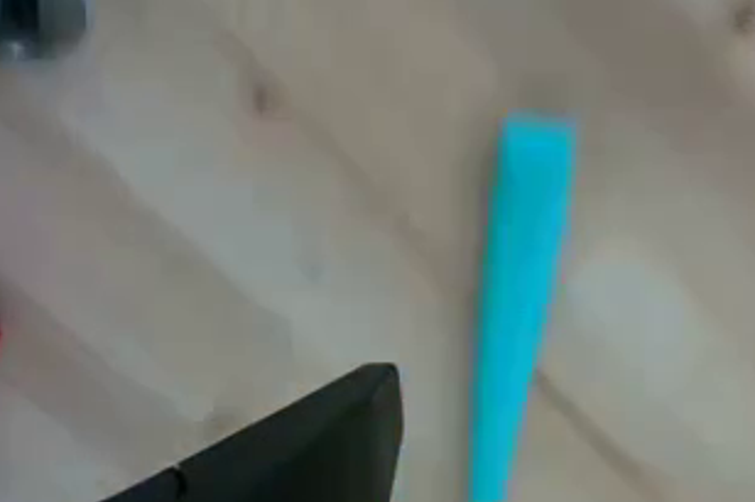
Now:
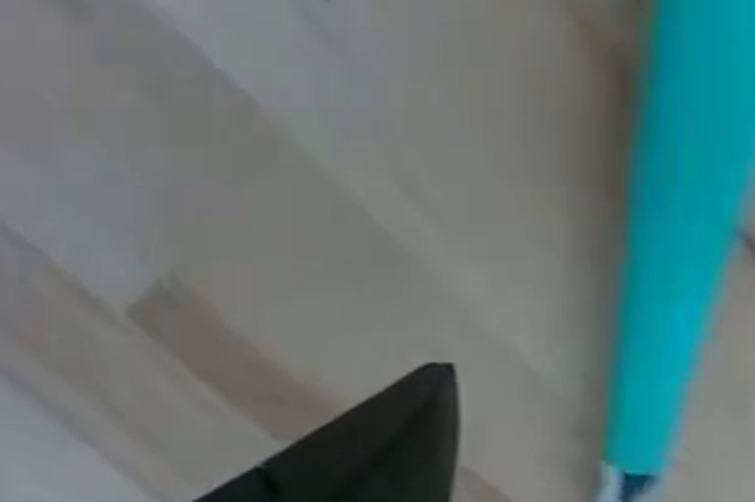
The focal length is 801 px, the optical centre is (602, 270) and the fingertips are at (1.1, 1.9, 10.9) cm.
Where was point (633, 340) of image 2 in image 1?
[480, 435]
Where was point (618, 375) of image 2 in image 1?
[473, 454]
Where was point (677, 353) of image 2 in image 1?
[503, 441]
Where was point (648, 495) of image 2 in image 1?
out of view
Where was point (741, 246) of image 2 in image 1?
[539, 380]
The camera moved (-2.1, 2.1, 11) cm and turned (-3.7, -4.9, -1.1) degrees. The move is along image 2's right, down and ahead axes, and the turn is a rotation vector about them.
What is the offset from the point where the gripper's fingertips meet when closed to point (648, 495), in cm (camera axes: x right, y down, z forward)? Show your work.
Match in image 1: out of view, so can't triangulate
Estimated depth: about 13.2 cm
Right of the camera = (x - centre x) * depth / focal length = (648 - 602) * 13.2 / 801 = 0.8 cm
Down from the camera = (y - centre y) * depth / focal length = (495 - 270) * 13.2 / 801 = 3.7 cm
Offset = (right, down, depth) - fingertips = (0.8, 3.7, 13.2) - (1.1, 1.9, 10.9) = (-0.3, 1.8, 2.3) cm
Between the fingers? no
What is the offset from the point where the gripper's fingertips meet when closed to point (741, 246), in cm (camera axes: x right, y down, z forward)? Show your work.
Match in image 1: (539, 380)
Lens distortion: small
Without the rotation = (539, 380) rotated by (3.7, 4.9, 1.1) degrees = (606, 327)
Parallax in x = 606 - 741 = -135 px
Pixels from centre = 606 - 602 = 4 px
Depth = (focal length * move right - pixels from centre * move ahead) / parallax = (801 * (-2.1) - 4 * 11) / (-135) = (-1682.1 - 44) / (-135) = -1726.1 / (-135) = 12.8 cm
Right of the camera = (x - centre x) * depth / focal length = (741 - 602) * 12.8 / 801 = 2.2 cm
Down from the camera = (y - centre y) * depth / focal length = (246 - 270) * 12.8 / 801 = -0.4 cm
Offset = (right, down, depth) - fingertips = (2.2, -0.4, 12.8) - (1.1, 1.9, 10.9) = (1.1, -2.3, 1.9) cm
Between the fingers? no
